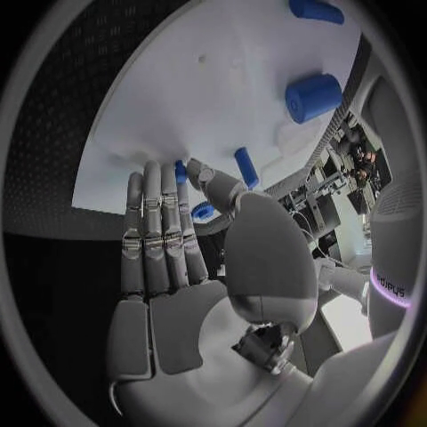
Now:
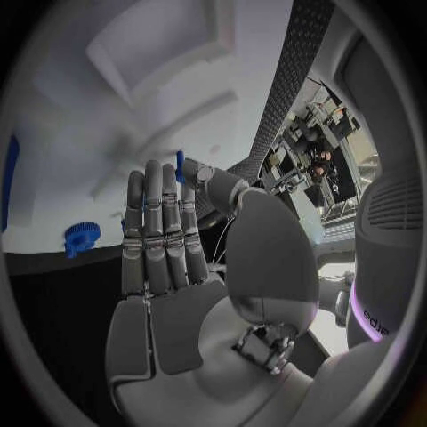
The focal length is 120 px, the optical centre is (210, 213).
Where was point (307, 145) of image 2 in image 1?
[350, 146]
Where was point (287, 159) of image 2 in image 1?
[330, 161]
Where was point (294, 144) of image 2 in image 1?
[336, 145]
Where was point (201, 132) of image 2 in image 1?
[289, 158]
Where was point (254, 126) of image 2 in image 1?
[311, 151]
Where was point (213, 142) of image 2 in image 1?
[291, 162]
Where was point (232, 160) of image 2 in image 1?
[295, 169]
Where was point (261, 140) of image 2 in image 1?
[312, 156]
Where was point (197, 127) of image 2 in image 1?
[289, 157]
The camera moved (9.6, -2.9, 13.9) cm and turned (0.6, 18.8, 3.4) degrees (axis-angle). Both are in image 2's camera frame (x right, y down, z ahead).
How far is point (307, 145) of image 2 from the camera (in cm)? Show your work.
In image 1: (350, 146)
Lens distortion: too large to triangulate
Estimated depth ≈ 178.7 cm
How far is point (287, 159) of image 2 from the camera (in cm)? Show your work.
In image 1: (330, 161)
Lens distortion: too large to triangulate
Estimated depth ≈ 119.3 cm
